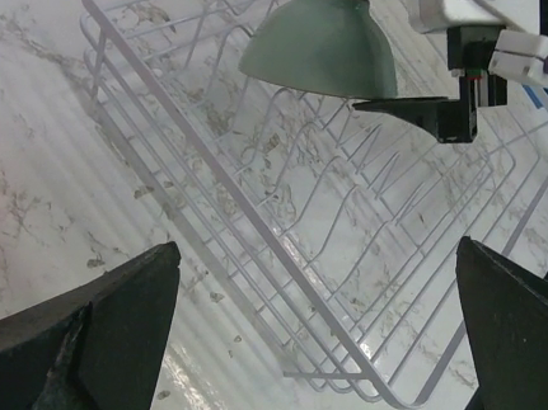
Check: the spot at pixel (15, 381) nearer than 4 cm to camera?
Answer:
No.
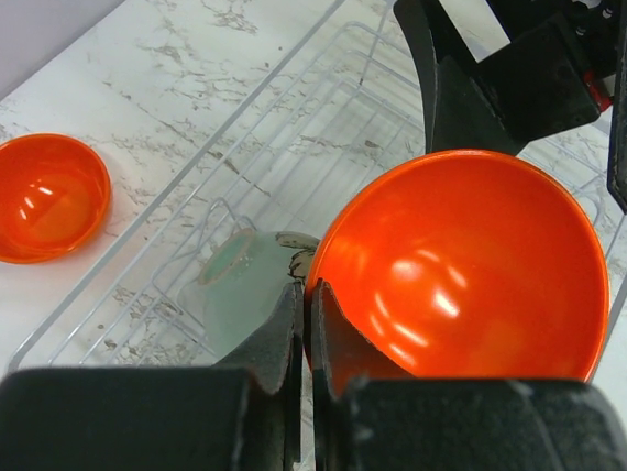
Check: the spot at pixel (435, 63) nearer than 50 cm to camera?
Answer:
Yes.
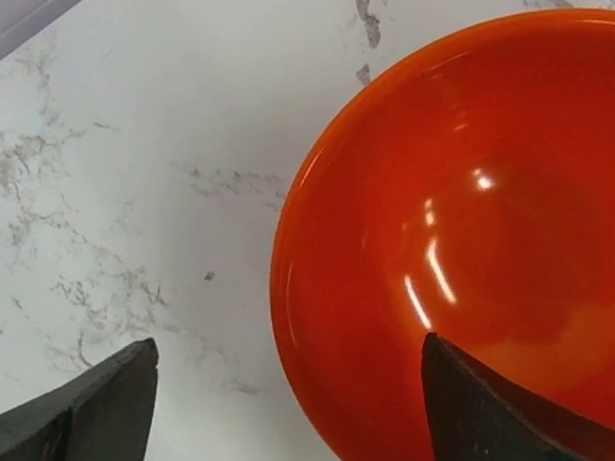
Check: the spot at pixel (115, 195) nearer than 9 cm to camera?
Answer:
No.
